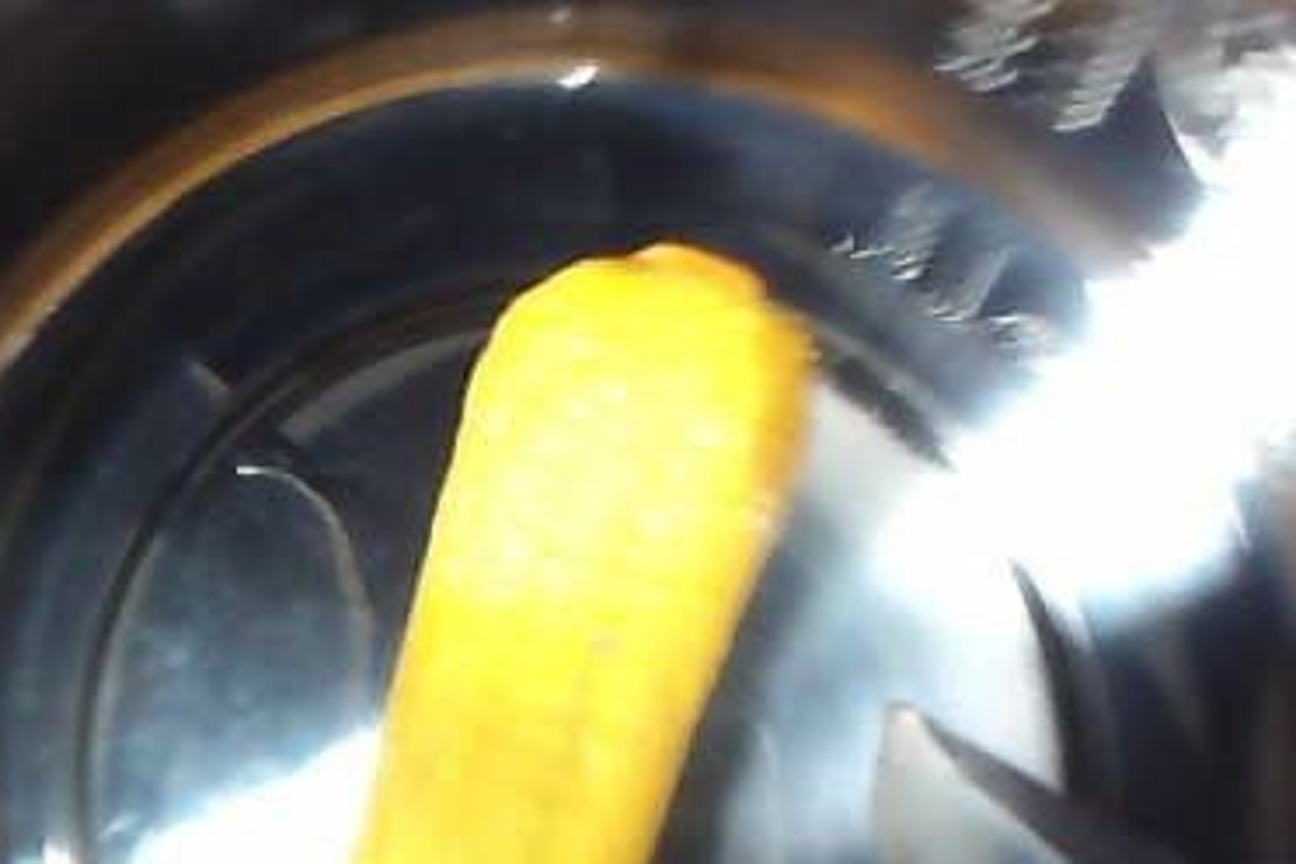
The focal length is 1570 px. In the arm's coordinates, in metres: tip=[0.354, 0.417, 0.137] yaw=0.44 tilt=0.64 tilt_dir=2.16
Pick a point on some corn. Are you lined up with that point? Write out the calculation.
Corn: pixel (559, 726)
Where the gripper would land if lowered straight down: (460, 766)
Offset right in the picture ≈ 0.010 m
Offset up in the picture ≈ 0.004 m
Picture right, in the arm's axes = (cos(yaw), sin(yaw)) = (cos(0.44), sin(0.44)) = (0.905, 0.426)
Picture up, in the arm's axes = (-sin(yaw), cos(yaw)) = (-0.426, 0.905)
Move = offset right · picture right + offset up · picture up = 0.010 · (0.905, 0.426) + 0.004 · (-0.426, 0.905) = (0.007, 0.008) m
Goal = tip + move = (0.354, 0.417) + (0.007, 0.008) = (0.361, 0.425) m
Length of the move = √(0.007² + 0.008²) = 0.011 m
Lined up (within 0.02 m)? 0.011 < 0.02, so yes
